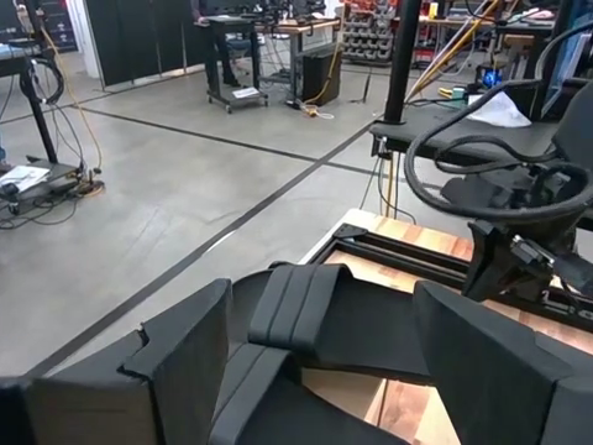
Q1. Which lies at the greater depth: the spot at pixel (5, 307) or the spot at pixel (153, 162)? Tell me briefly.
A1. Probably the spot at pixel (153, 162).

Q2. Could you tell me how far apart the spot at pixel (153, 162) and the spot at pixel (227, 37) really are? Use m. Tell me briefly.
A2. Best guess: 1.99 m.

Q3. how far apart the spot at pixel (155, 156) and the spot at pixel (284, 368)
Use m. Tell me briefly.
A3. Straight line: 3.42 m.

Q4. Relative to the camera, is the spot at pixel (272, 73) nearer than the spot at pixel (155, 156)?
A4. No

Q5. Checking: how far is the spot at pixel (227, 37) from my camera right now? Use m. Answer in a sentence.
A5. The spot at pixel (227, 37) sits about 4.49 m away.

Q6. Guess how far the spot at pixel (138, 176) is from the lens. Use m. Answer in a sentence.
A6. The depth is 3.13 m.

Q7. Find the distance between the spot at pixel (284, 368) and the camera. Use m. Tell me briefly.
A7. 0.35 m, roughly.

